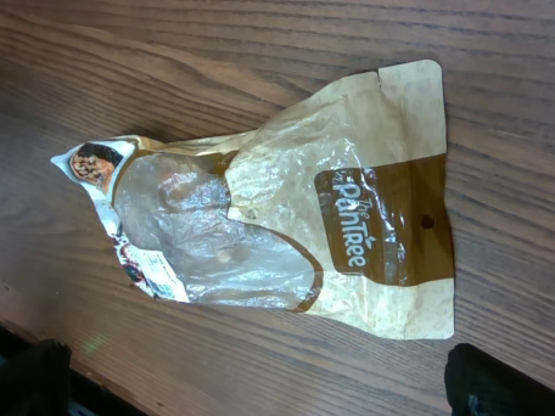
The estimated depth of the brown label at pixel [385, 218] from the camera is 19.8 cm.
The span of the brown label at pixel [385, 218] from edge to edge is 6.2 cm.
